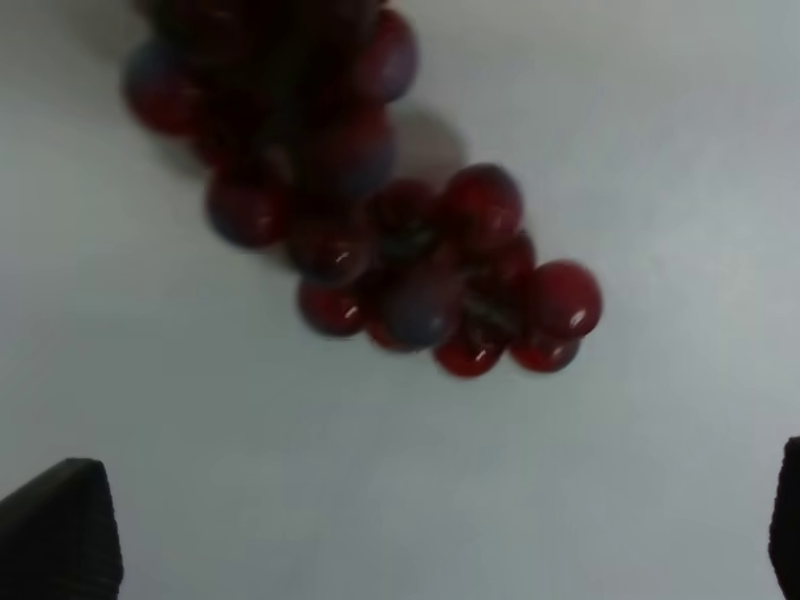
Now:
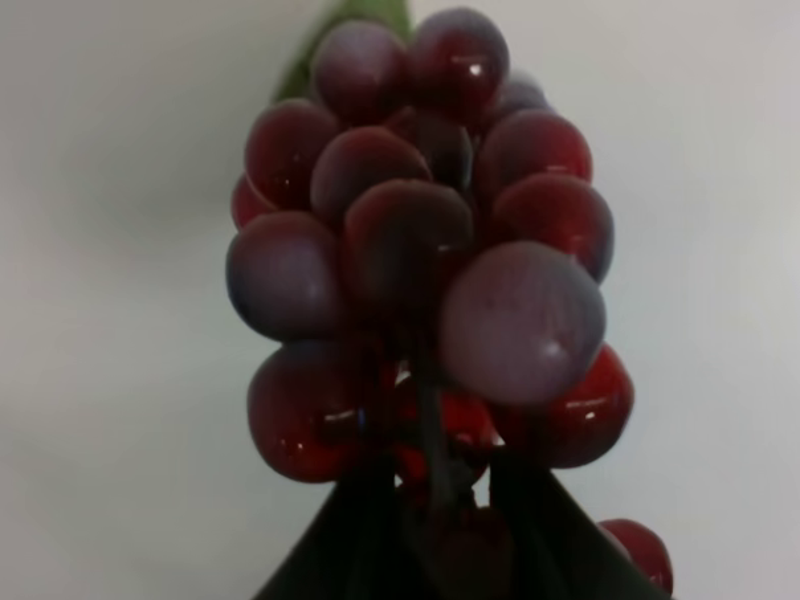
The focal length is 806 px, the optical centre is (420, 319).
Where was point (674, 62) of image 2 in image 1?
[791, 74]
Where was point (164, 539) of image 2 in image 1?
out of view
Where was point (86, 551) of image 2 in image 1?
out of view
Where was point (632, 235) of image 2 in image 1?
[655, 305]
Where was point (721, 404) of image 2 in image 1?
[692, 540]
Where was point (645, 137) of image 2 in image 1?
[717, 172]
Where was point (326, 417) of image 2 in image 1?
moved
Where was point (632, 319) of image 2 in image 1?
[618, 417]
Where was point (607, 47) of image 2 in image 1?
[709, 22]
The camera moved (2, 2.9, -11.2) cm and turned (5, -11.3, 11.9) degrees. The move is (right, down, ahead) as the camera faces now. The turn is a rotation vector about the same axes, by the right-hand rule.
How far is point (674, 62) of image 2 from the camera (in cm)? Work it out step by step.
Same point in image 1: (791, 74)
Lens distortion: small
Without the rotation = (791, 74) rotated by (-5, 11.3, -11.9) degrees = (931, 32)
Disparity in x = 931 - 674 = 257 px
Pixels from centre = 931 - 420 = 511 px
Depth = (focal length * move right - pixels from centre * move ahead) / disparity = (806 * 2 - 511 * (-11.2)) / 257 = (1612 - (-5723.2)) / 257 = 7335.2 / 257 = 28.5 cm
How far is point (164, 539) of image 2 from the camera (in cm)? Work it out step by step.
Same point in image 1: out of view, so can't triangulate
Estimated depth ~ 34.2 cm
